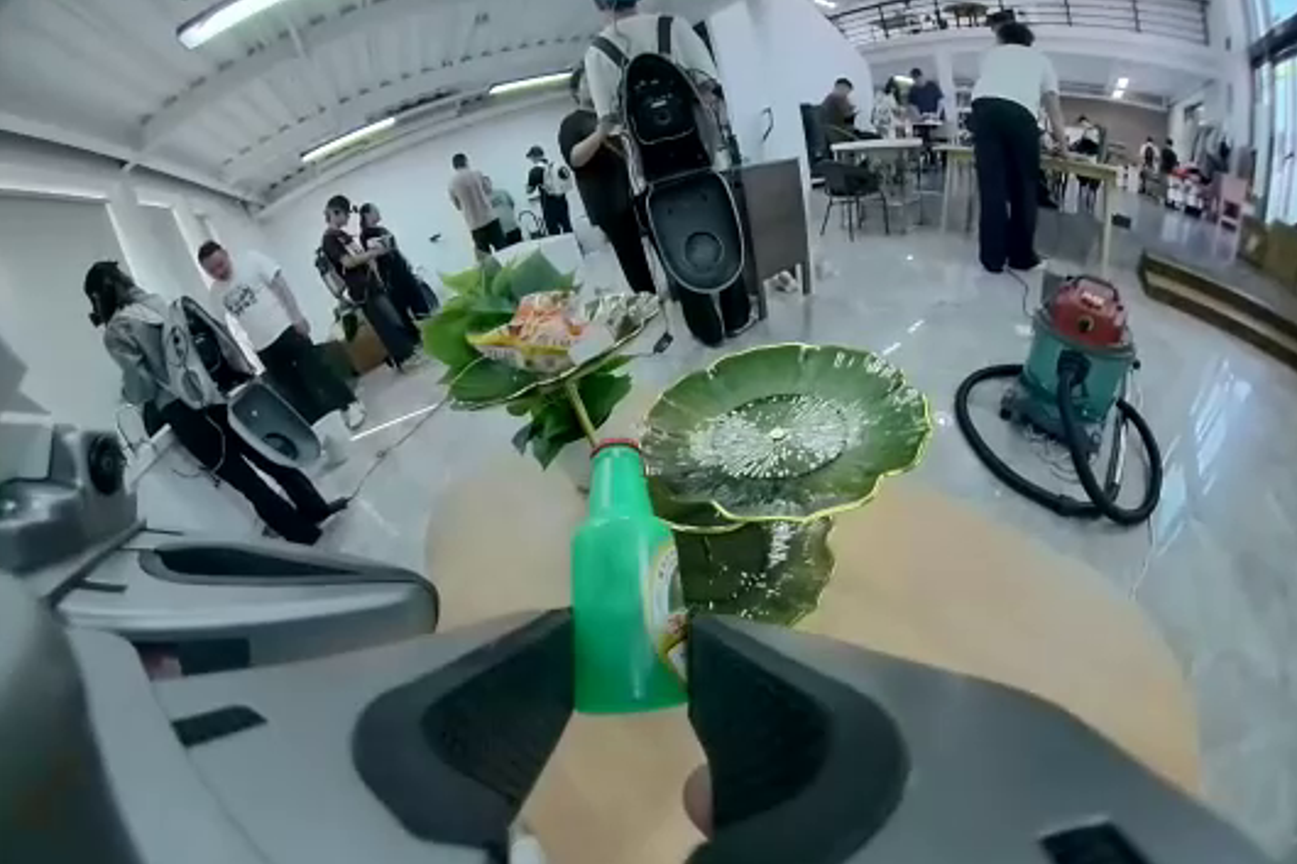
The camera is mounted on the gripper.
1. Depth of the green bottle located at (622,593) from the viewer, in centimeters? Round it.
10 centimeters
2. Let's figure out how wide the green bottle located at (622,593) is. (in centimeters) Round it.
3 centimeters
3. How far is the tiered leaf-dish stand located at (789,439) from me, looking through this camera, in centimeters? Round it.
26 centimeters
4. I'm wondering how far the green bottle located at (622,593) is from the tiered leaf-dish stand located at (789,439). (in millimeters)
203 millimeters
